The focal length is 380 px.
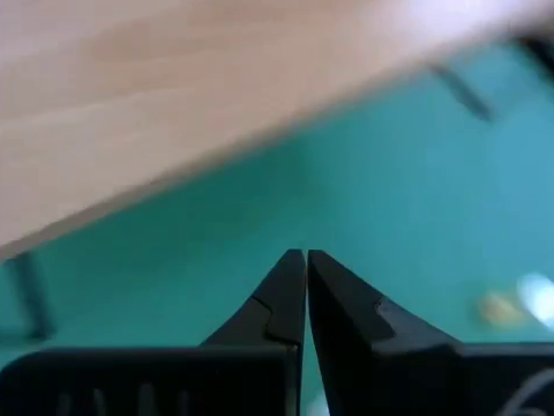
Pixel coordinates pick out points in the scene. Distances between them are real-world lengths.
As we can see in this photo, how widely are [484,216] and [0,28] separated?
32.6 cm

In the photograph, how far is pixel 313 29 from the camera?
17.5cm

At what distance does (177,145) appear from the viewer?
0.150 metres

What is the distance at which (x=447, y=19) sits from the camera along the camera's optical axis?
0.179 m

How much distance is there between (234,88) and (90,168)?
0.067m

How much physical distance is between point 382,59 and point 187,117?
0.090 meters

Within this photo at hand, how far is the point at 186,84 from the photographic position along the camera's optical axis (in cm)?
16.1

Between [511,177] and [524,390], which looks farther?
[511,177]

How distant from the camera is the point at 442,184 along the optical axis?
29.8 centimetres

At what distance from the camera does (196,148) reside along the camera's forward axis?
0.149 metres

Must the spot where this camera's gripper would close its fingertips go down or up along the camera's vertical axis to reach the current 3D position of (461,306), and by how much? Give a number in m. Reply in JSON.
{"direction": "down", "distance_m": 0.051}

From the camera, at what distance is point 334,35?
0.174m

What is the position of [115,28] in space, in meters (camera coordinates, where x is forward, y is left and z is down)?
(0.172, 0.074, -0.083)

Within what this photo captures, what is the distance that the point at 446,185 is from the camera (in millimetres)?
299

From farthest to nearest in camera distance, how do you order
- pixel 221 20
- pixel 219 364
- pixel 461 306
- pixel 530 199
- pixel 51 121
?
pixel 530 199
pixel 461 306
pixel 221 20
pixel 51 121
pixel 219 364

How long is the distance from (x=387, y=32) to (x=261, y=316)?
0.514 feet

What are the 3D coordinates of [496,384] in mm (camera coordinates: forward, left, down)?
(37, -22, 17)

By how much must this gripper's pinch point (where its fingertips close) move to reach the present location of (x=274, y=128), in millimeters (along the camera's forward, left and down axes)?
(46, 12, -50)

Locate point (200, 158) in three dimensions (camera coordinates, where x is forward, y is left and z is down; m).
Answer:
(0.149, 0.030, -0.019)

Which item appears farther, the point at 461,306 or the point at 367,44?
the point at 461,306

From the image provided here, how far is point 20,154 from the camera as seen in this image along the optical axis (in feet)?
0.481

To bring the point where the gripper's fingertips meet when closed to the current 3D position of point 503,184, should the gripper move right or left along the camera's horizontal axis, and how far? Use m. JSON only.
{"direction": "right", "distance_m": 0.173}

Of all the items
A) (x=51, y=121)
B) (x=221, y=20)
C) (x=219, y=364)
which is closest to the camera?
(x=219, y=364)

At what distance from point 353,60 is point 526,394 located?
0.512ft

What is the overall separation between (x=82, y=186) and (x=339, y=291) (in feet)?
0.361

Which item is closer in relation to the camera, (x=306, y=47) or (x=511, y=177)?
(x=306, y=47)

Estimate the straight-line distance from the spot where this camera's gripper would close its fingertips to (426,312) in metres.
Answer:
0.185
